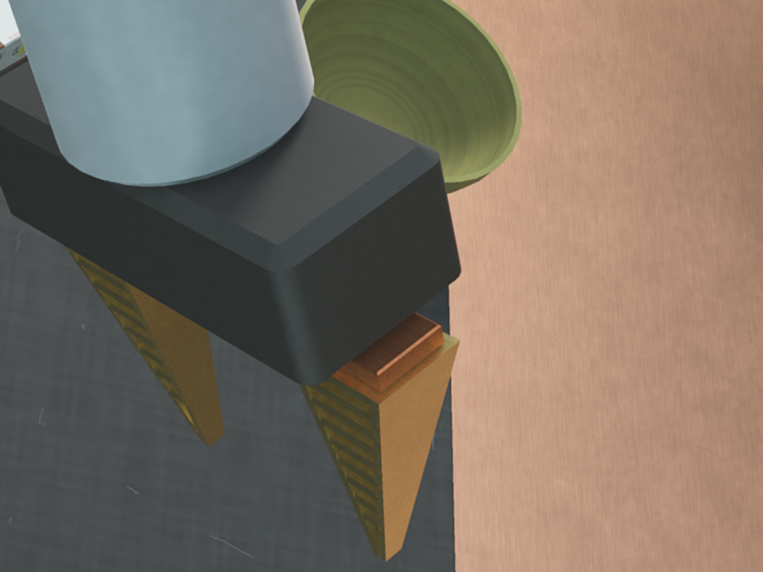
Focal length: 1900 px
the spot at pixel <619, 9> depth (from camera):
2.10 m
the spot at pixel <535, 125> depth (from camera):
1.94 m
the spot at pixel <437, 521> depth (from camera):
0.87 m
